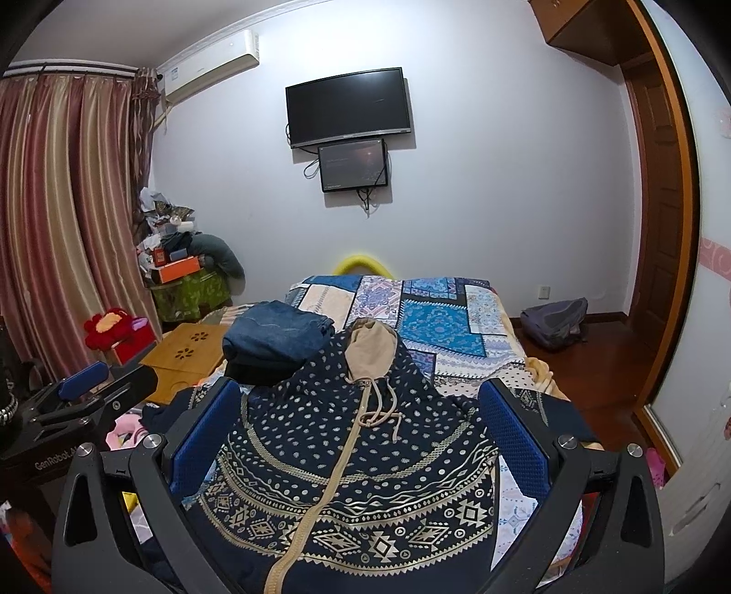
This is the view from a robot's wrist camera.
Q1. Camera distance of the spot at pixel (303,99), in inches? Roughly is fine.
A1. 53 in

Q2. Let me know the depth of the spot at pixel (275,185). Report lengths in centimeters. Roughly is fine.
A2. 166 cm

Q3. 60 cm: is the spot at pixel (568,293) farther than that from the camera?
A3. Yes

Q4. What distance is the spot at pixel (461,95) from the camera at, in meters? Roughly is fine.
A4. 1.23 m

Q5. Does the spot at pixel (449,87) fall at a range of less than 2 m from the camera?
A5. Yes

